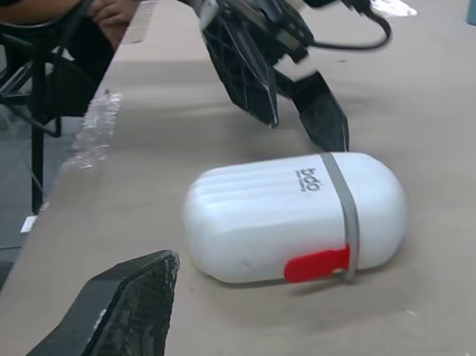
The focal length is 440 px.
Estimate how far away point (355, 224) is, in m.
0.195
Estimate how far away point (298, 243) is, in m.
0.194
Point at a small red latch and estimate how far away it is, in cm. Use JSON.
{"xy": [321, 263], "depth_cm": 19.2}
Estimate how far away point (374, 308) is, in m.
0.194
